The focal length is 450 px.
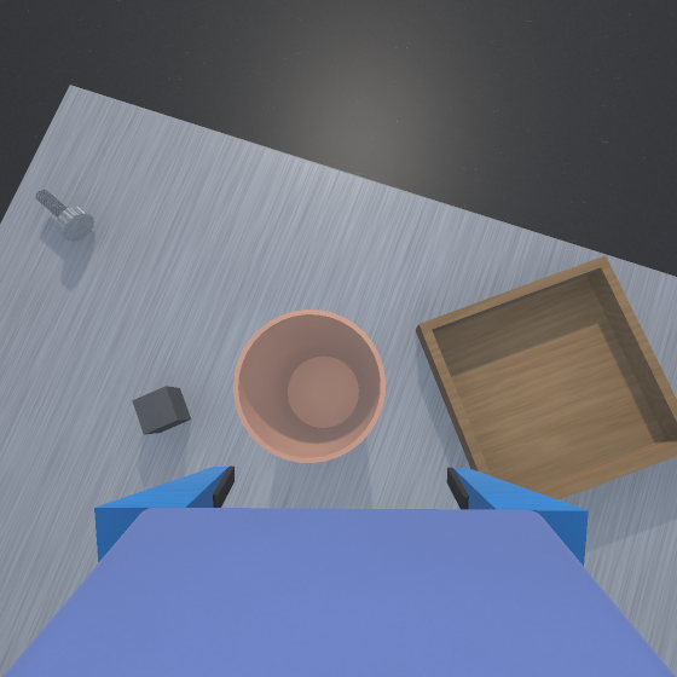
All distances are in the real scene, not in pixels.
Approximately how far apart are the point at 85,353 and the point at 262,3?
1278 millimetres

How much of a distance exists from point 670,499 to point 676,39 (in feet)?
4.48

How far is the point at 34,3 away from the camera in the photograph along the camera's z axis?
128.7 cm

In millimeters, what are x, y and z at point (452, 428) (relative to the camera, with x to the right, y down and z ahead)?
(90, 71, 354)

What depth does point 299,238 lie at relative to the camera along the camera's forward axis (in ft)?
1.27

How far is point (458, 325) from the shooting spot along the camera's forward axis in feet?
1.19

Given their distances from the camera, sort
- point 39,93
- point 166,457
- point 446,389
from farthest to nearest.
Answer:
point 39,93 > point 166,457 > point 446,389

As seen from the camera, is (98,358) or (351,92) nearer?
(98,358)

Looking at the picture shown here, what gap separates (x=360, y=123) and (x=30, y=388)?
1044mm

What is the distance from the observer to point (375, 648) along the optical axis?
0.06 metres

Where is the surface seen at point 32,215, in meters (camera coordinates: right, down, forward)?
(-0.274, -0.110, 0.403)

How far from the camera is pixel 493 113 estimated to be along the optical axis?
115.7cm

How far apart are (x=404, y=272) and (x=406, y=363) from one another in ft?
0.25

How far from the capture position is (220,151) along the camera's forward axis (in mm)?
404

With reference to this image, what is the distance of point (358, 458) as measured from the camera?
1.163 ft

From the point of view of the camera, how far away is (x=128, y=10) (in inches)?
49.85

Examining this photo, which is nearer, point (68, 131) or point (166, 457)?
point (166, 457)
